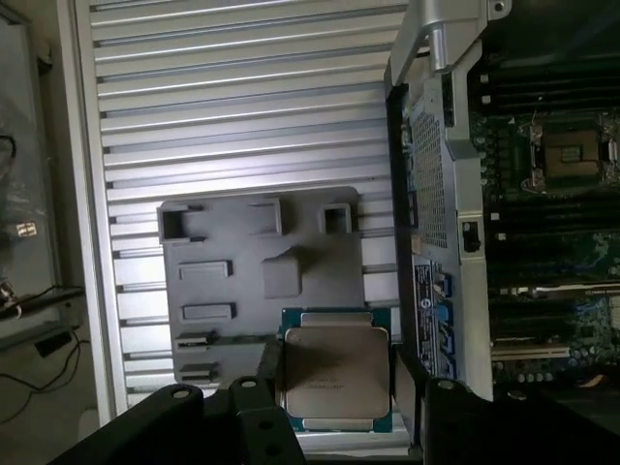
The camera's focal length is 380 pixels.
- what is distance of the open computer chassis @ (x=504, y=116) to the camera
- About 15.1in
